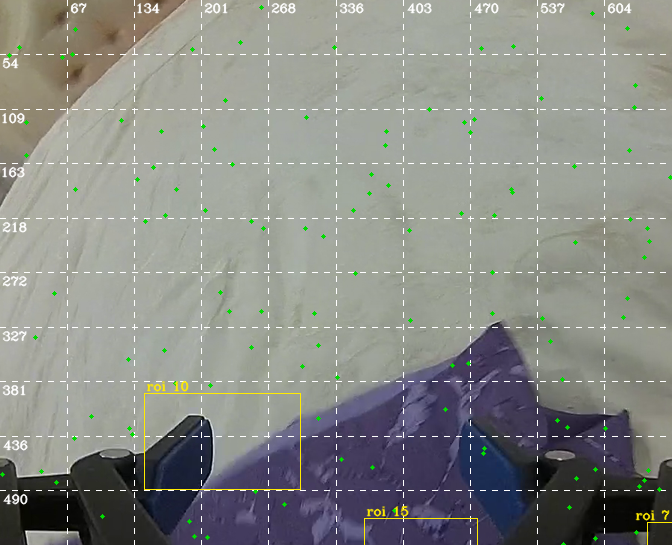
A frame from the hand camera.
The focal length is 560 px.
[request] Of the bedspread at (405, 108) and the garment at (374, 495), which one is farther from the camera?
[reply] The bedspread.
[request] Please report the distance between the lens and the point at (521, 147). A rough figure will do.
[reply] About 38 centimetres.
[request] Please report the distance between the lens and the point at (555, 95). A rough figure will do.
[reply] About 40 centimetres.
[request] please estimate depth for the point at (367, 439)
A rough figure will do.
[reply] About 29 centimetres.
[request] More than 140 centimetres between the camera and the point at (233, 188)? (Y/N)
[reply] N.
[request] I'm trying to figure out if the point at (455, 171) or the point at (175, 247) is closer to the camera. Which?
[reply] The point at (455, 171).
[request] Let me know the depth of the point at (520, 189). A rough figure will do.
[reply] About 36 centimetres.
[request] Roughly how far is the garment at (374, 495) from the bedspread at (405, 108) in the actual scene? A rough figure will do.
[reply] About 36 centimetres.
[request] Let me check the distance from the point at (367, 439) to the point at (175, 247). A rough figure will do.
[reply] About 38 centimetres.
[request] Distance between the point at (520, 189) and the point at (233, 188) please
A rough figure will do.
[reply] About 34 centimetres.
